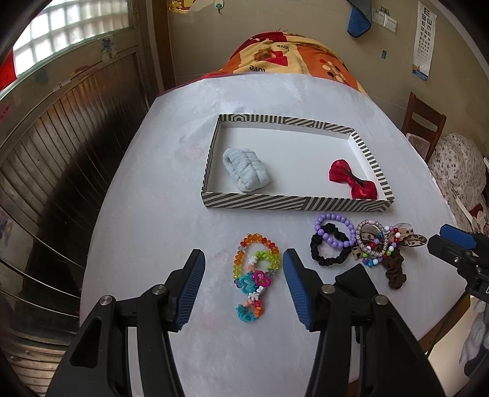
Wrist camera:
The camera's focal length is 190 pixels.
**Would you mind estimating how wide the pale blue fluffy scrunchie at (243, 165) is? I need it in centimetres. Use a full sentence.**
Side to side, the width of the pale blue fluffy scrunchie at (243, 165) is about 5.3 cm.

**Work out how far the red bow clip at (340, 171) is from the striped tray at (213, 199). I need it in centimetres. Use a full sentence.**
The real-world distance between the red bow clip at (340, 171) and the striped tray at (213, 199) is approximately 23.9 cm.

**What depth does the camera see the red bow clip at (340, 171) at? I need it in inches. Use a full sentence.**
Measured from the camera, the red bow clip at (340, 171) is 12.6 in away.

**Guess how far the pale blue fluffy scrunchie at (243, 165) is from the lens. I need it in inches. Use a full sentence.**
The estimated depth of the pale blue fluffy scrunchie at (243, 165) from the camera is 11.2 in.

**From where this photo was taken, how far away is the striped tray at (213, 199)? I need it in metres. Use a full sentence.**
From where the picture was taken, the striped tray at (213, 199) is about 0.262 m away.

